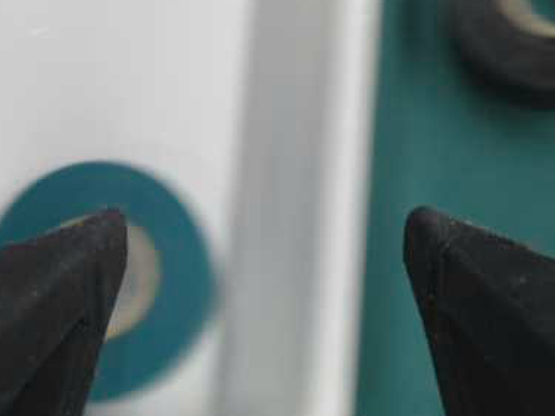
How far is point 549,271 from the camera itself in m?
0.123

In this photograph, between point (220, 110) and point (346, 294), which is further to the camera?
point (220, 110)

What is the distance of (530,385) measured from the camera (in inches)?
4.19

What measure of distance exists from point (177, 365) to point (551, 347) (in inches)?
7.68

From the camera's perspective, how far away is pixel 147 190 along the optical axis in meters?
0.277

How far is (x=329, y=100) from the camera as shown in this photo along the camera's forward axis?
0.260 meters

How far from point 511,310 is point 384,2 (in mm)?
212

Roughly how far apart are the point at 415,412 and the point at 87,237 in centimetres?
15.9

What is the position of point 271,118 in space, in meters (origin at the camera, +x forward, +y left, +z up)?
(0.299, 0.002, 0.029)

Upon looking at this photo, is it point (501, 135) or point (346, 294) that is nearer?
point (346, 294)

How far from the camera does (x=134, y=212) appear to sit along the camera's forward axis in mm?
276

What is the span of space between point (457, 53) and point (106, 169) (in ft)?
0.382

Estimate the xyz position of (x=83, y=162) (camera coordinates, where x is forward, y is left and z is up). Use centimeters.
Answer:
(28.1, 5.9, 1.4)

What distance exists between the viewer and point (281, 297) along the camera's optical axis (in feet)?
0.918

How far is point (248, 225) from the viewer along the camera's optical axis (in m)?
0.292

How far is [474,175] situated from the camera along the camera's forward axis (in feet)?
0.959

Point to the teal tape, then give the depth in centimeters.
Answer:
[183, 277], 27.2 centimeters

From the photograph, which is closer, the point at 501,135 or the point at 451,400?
the point at 451,400
